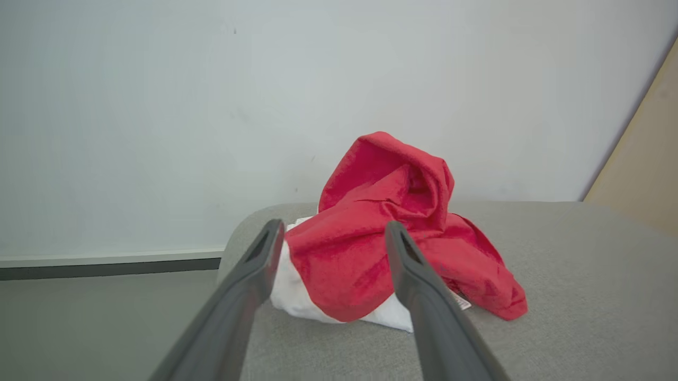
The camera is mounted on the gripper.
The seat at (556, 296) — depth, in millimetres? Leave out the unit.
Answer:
278
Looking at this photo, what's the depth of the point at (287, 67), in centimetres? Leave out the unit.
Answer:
54.3
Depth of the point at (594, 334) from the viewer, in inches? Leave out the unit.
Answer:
9.2
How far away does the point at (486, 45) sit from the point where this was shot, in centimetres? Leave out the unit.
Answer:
62.5
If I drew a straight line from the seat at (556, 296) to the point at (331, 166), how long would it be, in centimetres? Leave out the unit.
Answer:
52.6
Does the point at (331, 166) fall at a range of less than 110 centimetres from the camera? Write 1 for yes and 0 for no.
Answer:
1
